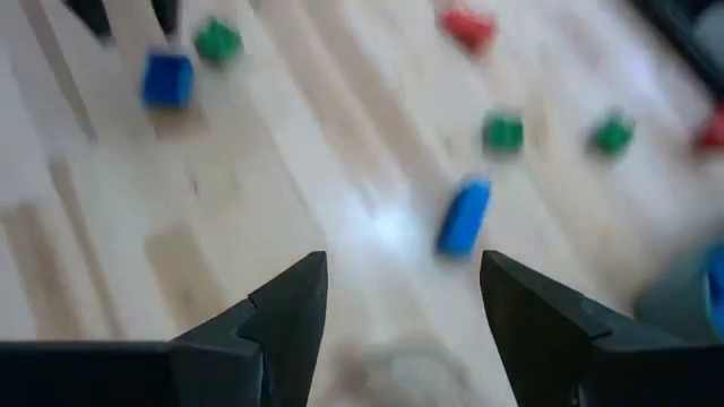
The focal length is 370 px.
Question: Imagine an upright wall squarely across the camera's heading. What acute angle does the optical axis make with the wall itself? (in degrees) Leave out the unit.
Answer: 17

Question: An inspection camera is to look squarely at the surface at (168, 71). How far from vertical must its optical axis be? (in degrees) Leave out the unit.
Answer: 1

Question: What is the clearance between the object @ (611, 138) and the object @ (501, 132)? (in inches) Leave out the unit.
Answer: 3.2

